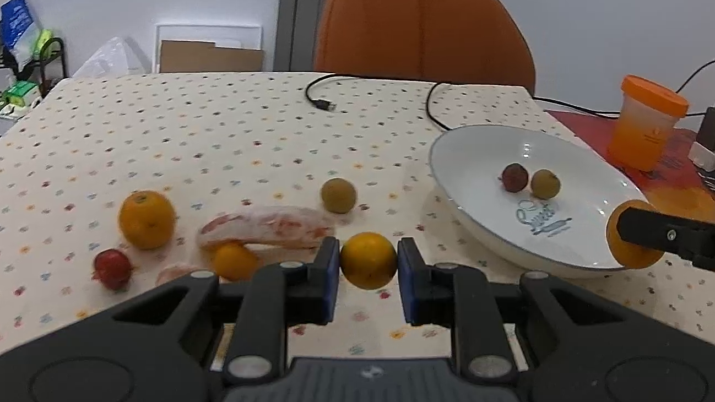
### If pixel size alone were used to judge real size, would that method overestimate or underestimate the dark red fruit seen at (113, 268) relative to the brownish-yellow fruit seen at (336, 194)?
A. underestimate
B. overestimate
B.

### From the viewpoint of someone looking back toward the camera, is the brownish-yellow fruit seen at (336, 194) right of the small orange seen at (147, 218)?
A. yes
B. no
B.

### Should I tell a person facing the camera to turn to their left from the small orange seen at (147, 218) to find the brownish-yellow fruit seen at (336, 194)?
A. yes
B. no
A.

